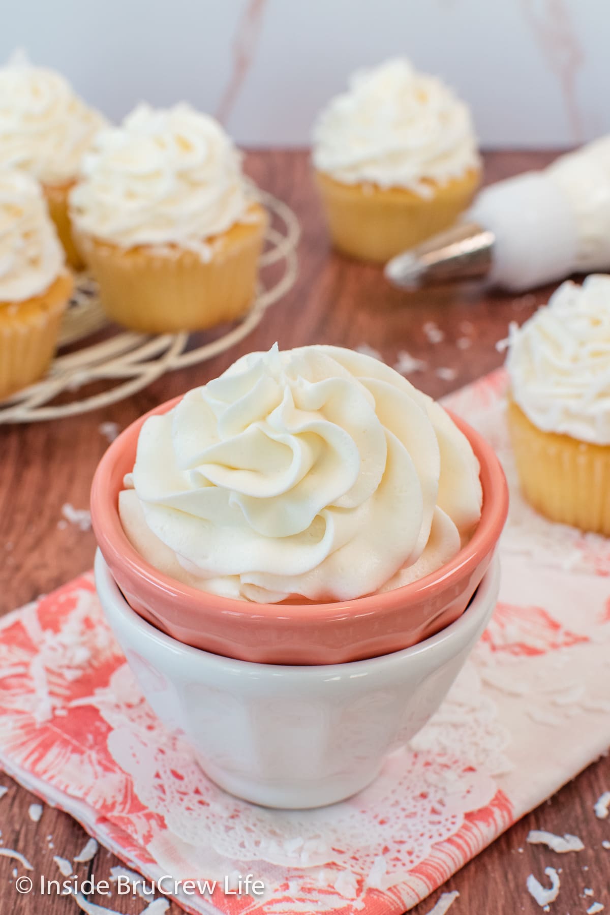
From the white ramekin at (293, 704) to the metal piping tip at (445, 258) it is 33.7 centimeters.
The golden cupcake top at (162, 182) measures 6.6 centimeters across.
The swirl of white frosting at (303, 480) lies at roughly 34.8 centimeters from the camera.
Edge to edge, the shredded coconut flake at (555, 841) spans 0.4 centimeters.
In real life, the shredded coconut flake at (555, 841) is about 1.4 centimeters long.
